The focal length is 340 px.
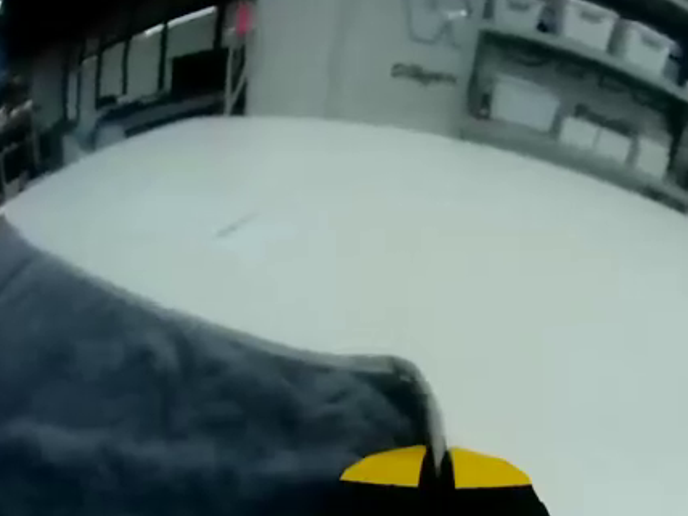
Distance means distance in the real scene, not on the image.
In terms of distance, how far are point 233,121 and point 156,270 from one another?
0.703 meters

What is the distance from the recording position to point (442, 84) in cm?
204.4

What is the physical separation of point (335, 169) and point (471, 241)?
0.217 metres

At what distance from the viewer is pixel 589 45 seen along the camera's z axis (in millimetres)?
1103

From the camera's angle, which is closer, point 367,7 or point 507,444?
point 507,444

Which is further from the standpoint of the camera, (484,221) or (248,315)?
(484,221)

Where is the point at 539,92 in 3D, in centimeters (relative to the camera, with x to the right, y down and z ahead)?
(101.5, -96.8, 152.1)

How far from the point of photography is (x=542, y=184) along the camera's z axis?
46.2 cm

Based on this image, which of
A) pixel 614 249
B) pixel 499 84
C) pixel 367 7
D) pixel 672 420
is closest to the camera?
pixel 672 420

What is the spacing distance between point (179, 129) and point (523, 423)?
0.912m

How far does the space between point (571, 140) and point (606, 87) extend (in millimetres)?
617

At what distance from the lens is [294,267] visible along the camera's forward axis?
8.86 inches

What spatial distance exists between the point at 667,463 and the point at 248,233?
0.312 metres

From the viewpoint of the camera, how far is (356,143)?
1.838 ft

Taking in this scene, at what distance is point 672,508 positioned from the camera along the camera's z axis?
6.2cm

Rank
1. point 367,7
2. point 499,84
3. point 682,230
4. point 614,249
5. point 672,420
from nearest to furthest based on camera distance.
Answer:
point 672,420 < point 614,249 < point 682,230 < point 499,84 < point 367,7

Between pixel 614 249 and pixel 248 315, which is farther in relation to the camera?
pixel 614 249

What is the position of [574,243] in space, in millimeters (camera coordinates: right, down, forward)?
(223, -19, 280)

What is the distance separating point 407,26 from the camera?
1.942 metres

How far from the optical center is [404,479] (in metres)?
0.079

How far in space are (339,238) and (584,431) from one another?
207 mm

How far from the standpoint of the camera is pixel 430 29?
1.901m

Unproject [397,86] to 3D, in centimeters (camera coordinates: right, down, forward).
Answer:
(31.3, -120.9, 216.1)
